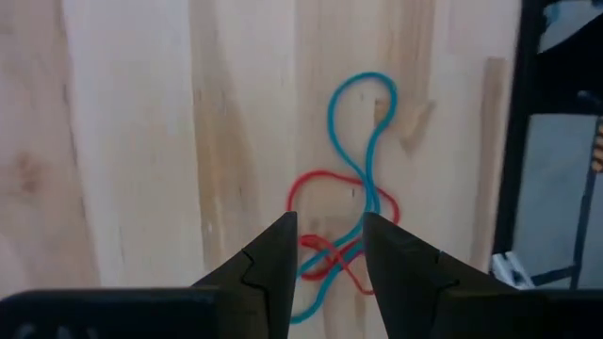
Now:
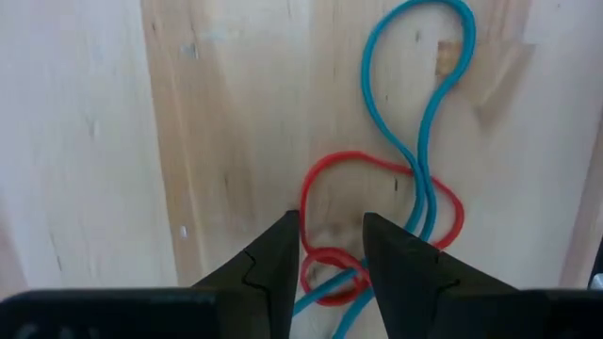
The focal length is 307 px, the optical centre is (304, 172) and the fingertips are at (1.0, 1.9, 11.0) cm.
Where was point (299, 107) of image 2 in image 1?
[289, 141]
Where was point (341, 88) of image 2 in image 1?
[315, 128]
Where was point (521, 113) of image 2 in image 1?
[431, 143]
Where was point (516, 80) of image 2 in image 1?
[426, 122]
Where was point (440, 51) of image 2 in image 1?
[376, 105]
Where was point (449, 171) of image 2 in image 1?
[388, 183]
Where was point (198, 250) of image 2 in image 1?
[219, 240]
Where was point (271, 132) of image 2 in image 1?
[271, 157]
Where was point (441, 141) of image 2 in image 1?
[381, 162]
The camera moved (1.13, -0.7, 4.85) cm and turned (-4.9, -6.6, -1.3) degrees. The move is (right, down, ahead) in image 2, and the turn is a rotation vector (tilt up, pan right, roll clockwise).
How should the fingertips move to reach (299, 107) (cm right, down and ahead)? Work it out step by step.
Match in image 1: (289, 141)
Lens distortion: small
Without the rotation = (289, 141) rotated by (4.9, 6.6, 1.3) degrees = (325, 114)
Disparity in x = 325 - 299 = 26 px
Pixels from centre = 325 - 304 = 21 px
Depth = (focal length * move right - pixels from centre * move ahead) / disparity = (307 * 1.13 - 21 * 4.85) / 26 = (346.91 - 101.85) / 26 = 245.06 / 26 = 9.4 cm
Right of the camera = (x - centre x) * depth / focal length = (299 - 304) * 9.4 / 307 = -0.2 cm
Down from the camera = (y - centre y) * depth / focal length = (107 - 172) * 9.4 / 307 = -2.0 cm
From the fingertips = (right, down, depth) - fingertips = (-0.2, -2.0, 9.4) - (1.0, 1.9, 11.0) = (-1.2, -3.9, -1.6) cm
Between the fingers? no
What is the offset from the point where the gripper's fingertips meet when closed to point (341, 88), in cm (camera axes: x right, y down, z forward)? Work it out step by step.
Match in image 1: (315, 128)
Lens distortion: small
Without the rotation = (315, 128) rotated by (4.9, 6.6, 1.3) degrees = (353, 101)
Disparity in y = 101 - 88 = 13 px
Pixels from centre = 101 - 172 = -71 px
Depth = (focal length * move down - pixels from centre * move ahead) / disparity = (307 * (-0.7) - (-71) * 4.85) / 13 = (-214.9 - (-344.35)) / 13 = 129.45 / 13 = 10.0 cm
Right of the camera = (x - centre x) * depth / focal length = (341 - 304) * 10.0 / 307 = 1.2 cm
Down from the camera = (y - centre y) * depth / focal length = (88 - 172) * 10.0 / 307 = -2.7 cm
From the fingertips = (right, down, depth) - fingertips = (1.2, -2.7, 10.0) - (1.0, 1.9, 11.0) = (0.2, -4.6, -1.0) cm
Between the fingers? no
